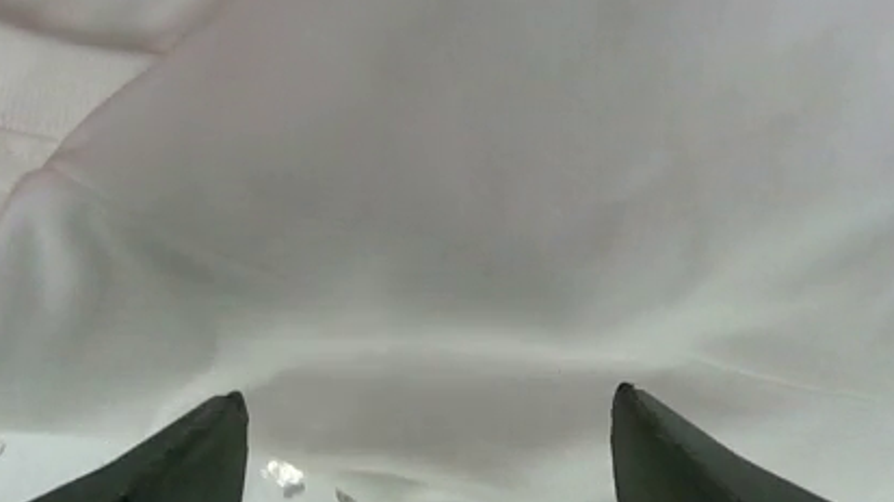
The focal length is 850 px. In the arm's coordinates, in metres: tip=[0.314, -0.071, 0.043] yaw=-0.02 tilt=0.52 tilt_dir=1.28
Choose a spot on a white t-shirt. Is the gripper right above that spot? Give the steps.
White t-shirt: pixel (418, 115)
Where the gripper would land: (407, 354)
Gap right in the picture: about 0.002 m
Gap up in the picture: about 0.049 m
Picture right, in the arm's axes = (cos(yaw), sin(yaw)) = (cos(-0.02), sin(-0.02)) = (1.000, -0.020)
Picture up, in the arm's axes = (-sin(yaw), cos(yaw)) = (0.020, 1.000)
Move = gap right * picture right + gap up * picture up = 0.002 * (1.000, -0.020) + 0.049 * (0.020, 1.000) = (0.003, 0.049) m
Goal = tip + move = (0.314, -0.071) + (0.003, 0.049) = (0.317, -0.022) m
Distance to move = sqrt(0.003^2 + 0.049^2) = 0.049 m
Lined up (within 0.02 m)? 0.049 >= 0.02, so no
